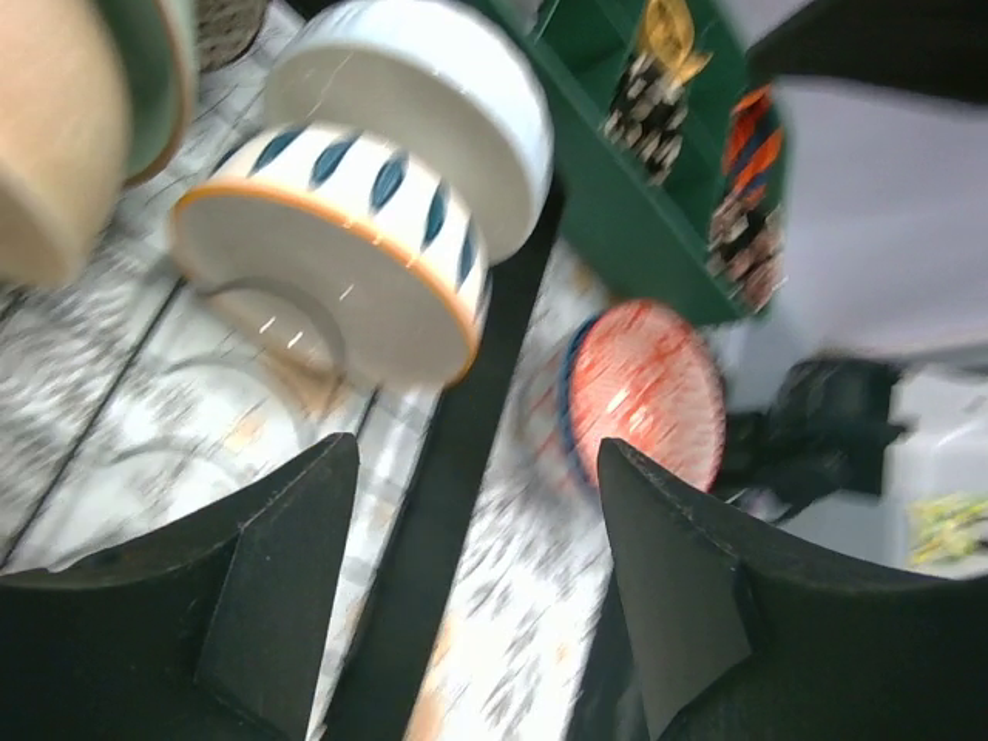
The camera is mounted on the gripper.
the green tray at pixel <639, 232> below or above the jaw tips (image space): above
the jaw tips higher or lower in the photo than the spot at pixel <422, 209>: lower
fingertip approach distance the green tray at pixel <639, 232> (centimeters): 22.3
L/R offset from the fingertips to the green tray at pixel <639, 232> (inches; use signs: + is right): 3.8
